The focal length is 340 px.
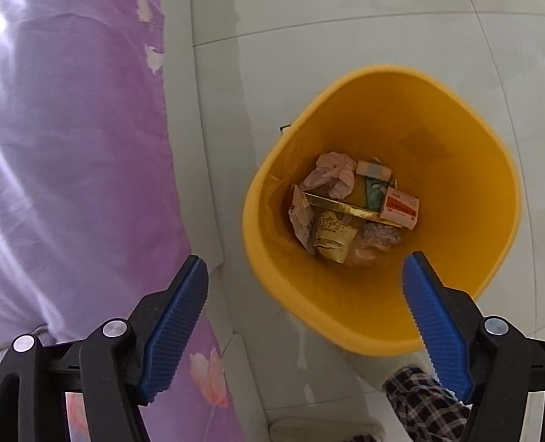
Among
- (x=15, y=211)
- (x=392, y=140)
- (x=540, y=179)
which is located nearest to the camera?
(x=15, y=211)

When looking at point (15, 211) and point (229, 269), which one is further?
point (229, 269)

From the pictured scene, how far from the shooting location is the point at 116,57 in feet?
0.684

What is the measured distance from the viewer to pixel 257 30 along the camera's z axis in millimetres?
610

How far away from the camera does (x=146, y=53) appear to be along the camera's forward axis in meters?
0.247

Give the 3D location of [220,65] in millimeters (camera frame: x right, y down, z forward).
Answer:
(-108, -305, 620)

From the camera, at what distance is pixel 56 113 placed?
0.563ft

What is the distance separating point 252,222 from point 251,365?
491 millimetres

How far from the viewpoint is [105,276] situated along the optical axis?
190 millimetres

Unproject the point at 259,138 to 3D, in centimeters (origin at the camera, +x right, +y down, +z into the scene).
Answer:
(-2.5, -15.3, 62.2)

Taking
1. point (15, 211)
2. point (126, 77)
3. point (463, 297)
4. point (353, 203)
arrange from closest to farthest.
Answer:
point (463, 297)
point (15, 211)
point (126, 77)
point (353, 203)

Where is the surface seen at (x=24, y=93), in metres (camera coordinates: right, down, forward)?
(-0.155, -0.069, 0.156)

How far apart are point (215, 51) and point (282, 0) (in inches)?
7.13

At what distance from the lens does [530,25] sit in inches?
21.75

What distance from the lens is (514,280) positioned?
1.958ft

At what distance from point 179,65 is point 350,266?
0.431m

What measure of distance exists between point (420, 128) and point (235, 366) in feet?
1.603

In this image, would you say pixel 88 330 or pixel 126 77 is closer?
pixel 88 330

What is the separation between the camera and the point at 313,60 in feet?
1.989

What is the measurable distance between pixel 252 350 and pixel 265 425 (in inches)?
7.21

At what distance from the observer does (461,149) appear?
0.289 metres

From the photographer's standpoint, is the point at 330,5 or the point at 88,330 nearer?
the point at 88,330

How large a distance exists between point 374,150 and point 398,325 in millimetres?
244
